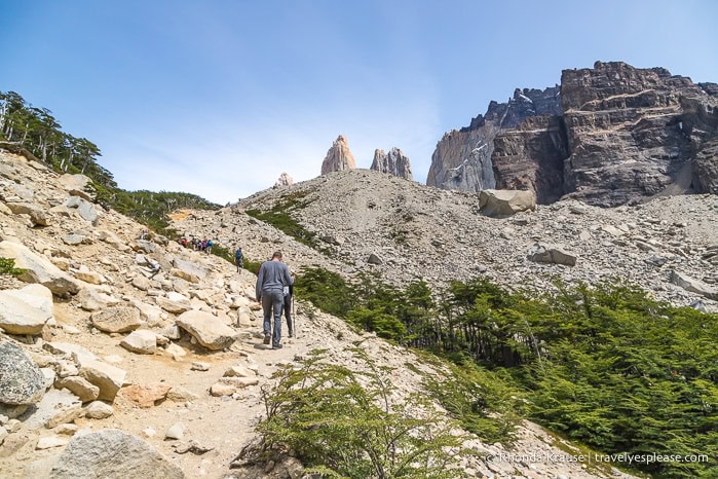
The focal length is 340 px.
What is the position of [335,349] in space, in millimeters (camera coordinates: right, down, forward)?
(-541, 2531, 7730)

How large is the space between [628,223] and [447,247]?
22234 mm

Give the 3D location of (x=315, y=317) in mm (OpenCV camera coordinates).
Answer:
(-1562, 2808, 12211)

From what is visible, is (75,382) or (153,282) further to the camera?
(153,282)

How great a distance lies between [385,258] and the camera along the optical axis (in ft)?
112

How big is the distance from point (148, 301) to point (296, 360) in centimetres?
352

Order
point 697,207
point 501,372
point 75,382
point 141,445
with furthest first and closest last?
point 697,207, point 501,372, point 75,382, point 141,445

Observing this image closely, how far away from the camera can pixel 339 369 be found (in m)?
4.09

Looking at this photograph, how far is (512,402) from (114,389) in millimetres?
7440

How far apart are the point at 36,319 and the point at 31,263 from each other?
212 centimetres

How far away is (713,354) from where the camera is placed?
8797mm

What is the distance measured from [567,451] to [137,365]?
306 inches

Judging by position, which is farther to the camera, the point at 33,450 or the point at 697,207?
the point at 697,207

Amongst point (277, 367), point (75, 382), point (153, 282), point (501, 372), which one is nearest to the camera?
point (75, 382)

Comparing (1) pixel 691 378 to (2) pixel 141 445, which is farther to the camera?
(1) pixel 691 378

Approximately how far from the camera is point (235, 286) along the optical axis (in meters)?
11.7

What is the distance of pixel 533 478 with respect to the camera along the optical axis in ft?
15.8

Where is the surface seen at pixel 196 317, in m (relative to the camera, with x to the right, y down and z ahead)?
(-3.18, 1.52, 6.61)

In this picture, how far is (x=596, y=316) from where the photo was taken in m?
14.4

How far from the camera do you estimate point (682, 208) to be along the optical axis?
45750mm

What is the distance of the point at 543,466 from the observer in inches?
215

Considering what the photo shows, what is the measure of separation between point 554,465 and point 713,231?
45734 millimetres

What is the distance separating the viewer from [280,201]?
61.2 metres
